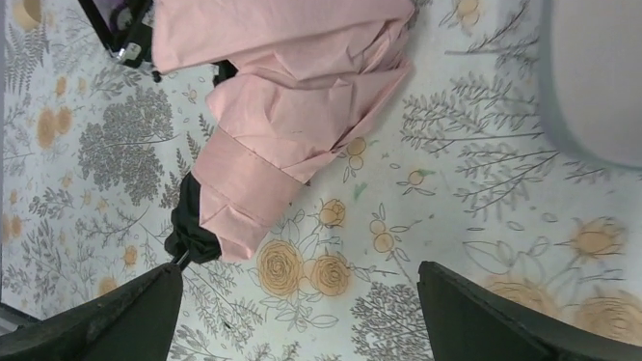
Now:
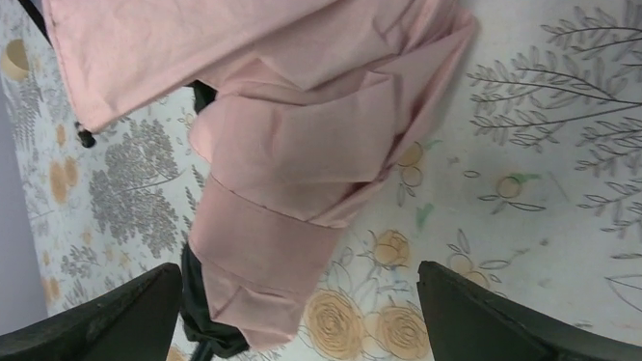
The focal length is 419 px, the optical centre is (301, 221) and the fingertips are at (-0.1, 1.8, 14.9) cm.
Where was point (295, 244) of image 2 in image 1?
[269, 183]
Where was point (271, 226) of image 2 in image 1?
[256, 166]
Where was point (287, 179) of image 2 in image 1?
[275, 135]
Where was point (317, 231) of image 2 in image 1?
[285, 177]
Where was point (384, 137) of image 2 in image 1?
[340, 124]
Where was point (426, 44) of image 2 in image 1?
[377, 72]
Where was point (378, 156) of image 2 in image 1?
[334, 136]
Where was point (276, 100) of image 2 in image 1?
[279, 82]
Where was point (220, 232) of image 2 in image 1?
[219, 164]
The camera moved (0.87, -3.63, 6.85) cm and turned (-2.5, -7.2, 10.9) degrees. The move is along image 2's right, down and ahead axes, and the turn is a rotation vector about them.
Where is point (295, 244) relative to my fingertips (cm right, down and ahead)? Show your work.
Same point in image 1: (269, 183)
Lens distortion: small
With the camera's turn undone = (269, 183) rotated by (2.5, 7.2, -10.9) degrees = (313, 166)
Parallax in y = 166 - 244 = -78 px
Pixels from centre = 166 - 221 = -55 px
Depth = (focal length · move down - pixels from centre · move ahead) / parallax = (419 · (-3.63) - (-55) · 6.85) / (-78) = (-1520.97 - (-376.75)) / (-78) = -1144.22 / (-78) = 14.7 cm
Right of the camera = (x - centre x) · depth / focal length = (295 - 301) · 14.7 / 419 = -0.2 cm
Down from the camera = (y - centre y) · depth / focal length = (244 - 221) · 14.7 / 419 = 0.8 cm
From the fingertips = (right, down, depth) - fingertips = (-0.2, 0.8, 14.7) - (-0.1, 1.8, 14.9) = (-0.1, -1.0, -0.2) cm
Would the fingertips close on that exact spot? maybe
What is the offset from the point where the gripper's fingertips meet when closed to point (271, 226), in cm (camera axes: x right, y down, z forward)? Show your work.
Same point in image 1: (256, 166)
Lens distortion: small
With the camera's turn undone = (256, 166) rotated by (2.5, 7.2, -10.9) degrees = (297, 152)
Parallax in y = 152 - 226 = -74 px
Pixels from centre = 152 - 221 = -69 px
Depth = (focal length · move down - pixels from centre · move ahead) / parallax = (419 · (-3.63) - (-69) · 6.85) / (-74) = (-1520.97 - (-472.65)) / (-74) = -1048.32 / (-74) = 14.2 cm
Right of the camera = (x - centre x) · depth / focal length = (271 - 301) · 14.2 / 419 = -1.0 cm
Down from the camera = (y - centre y) · depth / focal length = (226 - 221) · 14.2 / 419 = 0.2 cm
From the fingertips = (right, down, depth) - fingertips = (-1.0, 0.2, 14.2) - (-0.1, 1.8, 14.9) = (-0.9, -1.6, -0.7) cm
Would the fingertips close on that exact spot? maybe
